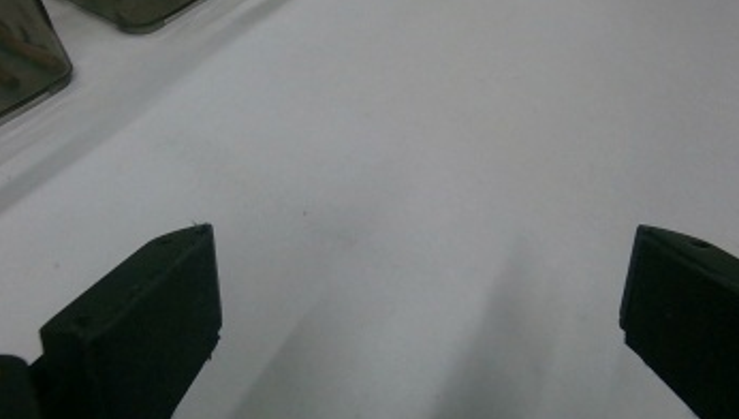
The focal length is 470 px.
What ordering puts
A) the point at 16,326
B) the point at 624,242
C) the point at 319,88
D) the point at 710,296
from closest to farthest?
the point at 710,296
the point at 16,326
the point at 624,242
the point at 319,88

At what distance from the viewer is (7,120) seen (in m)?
0.159

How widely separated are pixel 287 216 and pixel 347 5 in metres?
0.125

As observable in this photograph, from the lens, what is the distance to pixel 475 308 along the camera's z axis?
0.135 m

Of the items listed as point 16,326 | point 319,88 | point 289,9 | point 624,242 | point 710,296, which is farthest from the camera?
point 289,9

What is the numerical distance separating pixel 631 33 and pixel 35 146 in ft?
0.873

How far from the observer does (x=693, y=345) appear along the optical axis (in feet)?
0.230

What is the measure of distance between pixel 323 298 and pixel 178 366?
2.31 inches

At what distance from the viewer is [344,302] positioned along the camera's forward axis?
13.2 cm

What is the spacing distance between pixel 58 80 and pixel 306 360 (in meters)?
0.136

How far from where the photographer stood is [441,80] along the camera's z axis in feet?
0.641

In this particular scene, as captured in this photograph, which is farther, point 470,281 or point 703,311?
point 470,281

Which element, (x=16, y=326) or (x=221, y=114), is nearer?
(x=16, y=326)

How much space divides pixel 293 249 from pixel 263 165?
0.035 m

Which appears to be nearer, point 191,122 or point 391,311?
point 391,311

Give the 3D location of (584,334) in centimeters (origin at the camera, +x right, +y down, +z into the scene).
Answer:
(6.2, 3.6, 13.3)

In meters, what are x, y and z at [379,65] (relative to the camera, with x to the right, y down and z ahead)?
(0.004, -0.061, 0.197)

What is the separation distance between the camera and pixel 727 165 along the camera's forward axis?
18.2 cm

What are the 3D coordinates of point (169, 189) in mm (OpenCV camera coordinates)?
(-64, -6, 149)

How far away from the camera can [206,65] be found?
0.186 meters

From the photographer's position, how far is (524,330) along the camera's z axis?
0.132 metres

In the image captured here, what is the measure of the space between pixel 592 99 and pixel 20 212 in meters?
0.215

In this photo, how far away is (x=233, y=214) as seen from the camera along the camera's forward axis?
0.146 meters
